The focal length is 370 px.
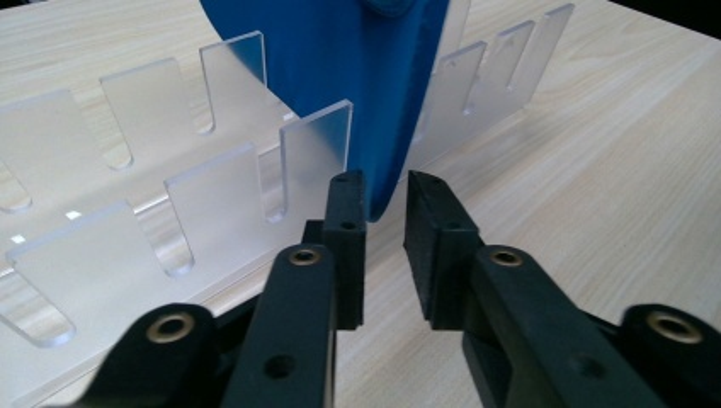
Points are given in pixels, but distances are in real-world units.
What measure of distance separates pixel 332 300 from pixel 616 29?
0.40 m

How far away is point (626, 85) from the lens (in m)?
0.27

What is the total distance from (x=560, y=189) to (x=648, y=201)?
0.158 feet

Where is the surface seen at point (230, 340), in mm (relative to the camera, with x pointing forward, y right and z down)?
(68, -24, 26)

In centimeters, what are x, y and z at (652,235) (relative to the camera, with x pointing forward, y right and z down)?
(18.4, 14.8, 1.6)

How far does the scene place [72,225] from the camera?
9.4cm

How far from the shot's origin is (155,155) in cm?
17.0

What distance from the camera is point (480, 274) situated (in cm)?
7.4

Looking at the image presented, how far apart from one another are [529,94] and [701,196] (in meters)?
0.11

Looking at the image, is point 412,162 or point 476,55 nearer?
point 476,55

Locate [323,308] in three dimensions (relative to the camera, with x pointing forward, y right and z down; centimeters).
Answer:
(6.2, -0.6, 1.8)

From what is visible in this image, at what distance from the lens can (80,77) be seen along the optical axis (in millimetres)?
252

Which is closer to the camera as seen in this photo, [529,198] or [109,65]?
[529,198]

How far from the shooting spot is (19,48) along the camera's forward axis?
0.887ft

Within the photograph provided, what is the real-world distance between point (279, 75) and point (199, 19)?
0.20 m

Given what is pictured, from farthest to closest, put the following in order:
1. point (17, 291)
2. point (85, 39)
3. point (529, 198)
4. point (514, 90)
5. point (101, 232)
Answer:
point (85, 39)
point (514, 90)
point (529, 198)
point (17, 291)
point (101, 232)

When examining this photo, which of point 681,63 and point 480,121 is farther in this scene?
point 681,63

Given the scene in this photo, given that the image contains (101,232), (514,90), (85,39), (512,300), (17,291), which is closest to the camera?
(512,300)

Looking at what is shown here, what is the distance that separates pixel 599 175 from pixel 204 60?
21.6cm

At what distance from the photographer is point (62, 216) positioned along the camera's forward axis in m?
0.16

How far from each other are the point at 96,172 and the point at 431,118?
0.497 feet

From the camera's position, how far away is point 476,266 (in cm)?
7.5

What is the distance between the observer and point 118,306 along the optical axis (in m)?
0.12
